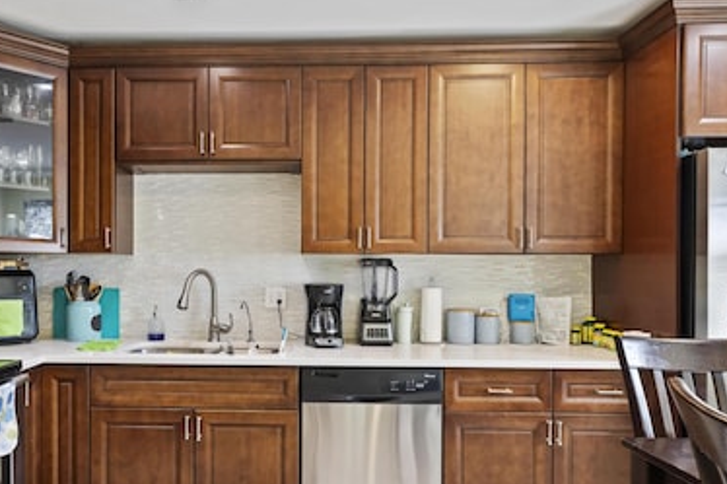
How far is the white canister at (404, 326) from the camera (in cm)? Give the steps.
Endpoints: (404, 303), (404, 345)
True size ≈ 21.0 cm
Apparent size = 345 − 303 = 42 px
Focal length ≈ 670 px
Distance = focal length × true size / apparent size = 670 × 21.0 / 42 = 335.0 cm
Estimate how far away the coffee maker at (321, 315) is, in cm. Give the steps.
Endpoints: (324, 283), (324, 348)
True size ≈ 32.8 cm
Apparent size = 348 − 283 = 65 px
Distance = focal length × true size / apparent size = 670 × 32.8 / 65 = 338.1 cm
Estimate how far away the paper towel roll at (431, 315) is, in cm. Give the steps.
Endpoints: (431, 286), (430, 344)
True size ≈ 29.4 cm
Apparent size = √((431 − 430)² + (344 − 286)²) = 58 px
Distance = focal length × true size / apparent size = 670 × 29.4 / 58 = 339.6 cm
